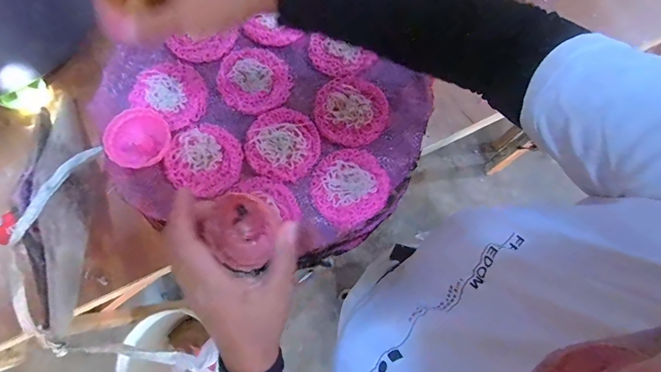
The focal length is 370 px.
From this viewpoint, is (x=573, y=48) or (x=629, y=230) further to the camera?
(x=573, y=48)

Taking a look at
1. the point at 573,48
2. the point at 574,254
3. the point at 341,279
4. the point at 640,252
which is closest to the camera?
the point at 640,252

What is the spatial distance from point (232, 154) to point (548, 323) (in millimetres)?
308

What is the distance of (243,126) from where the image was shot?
0.396 metres

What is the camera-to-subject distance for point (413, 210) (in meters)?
1.369

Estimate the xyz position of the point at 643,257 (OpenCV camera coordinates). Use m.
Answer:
(0.167, 0.038, 0.195)

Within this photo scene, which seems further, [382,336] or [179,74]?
[179,74]

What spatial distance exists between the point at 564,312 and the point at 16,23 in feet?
2.108

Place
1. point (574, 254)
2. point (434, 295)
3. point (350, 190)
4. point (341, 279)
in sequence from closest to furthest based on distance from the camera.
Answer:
point (574, 254) → point (434, 295) → point (350, 190) → point (341, 279)

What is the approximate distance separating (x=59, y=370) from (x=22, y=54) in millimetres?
644

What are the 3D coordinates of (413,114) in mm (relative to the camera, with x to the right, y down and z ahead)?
(91, -78, 398)

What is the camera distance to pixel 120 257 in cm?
46.2

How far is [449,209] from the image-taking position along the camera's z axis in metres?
1.415

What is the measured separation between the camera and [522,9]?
289mm

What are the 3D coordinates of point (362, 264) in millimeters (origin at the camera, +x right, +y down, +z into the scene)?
(116, 286, 1337)

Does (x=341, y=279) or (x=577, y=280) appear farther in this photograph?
(x=341, y=279)

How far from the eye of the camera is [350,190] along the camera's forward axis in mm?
371

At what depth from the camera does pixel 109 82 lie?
39.7 cm

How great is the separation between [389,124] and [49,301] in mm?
384

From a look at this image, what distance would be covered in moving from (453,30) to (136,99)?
32.2 cm

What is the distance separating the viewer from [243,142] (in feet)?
1.281

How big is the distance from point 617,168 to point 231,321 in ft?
0.901

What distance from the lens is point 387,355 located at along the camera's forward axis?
292mm
